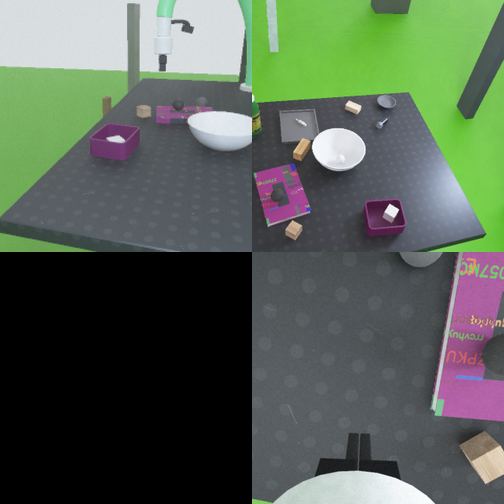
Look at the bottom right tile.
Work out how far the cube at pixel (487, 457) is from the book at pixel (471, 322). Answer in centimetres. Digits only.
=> 13.3
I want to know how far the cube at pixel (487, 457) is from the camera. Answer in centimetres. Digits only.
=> 25.3
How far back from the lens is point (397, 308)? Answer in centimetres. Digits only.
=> 24.2
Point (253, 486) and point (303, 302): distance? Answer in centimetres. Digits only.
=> 21.7
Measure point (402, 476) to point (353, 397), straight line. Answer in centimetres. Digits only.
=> 11.2
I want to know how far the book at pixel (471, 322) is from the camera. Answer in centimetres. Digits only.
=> 23.3
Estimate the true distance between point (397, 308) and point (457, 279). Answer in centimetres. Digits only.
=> 5.8
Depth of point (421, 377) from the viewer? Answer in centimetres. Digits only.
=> 26.1
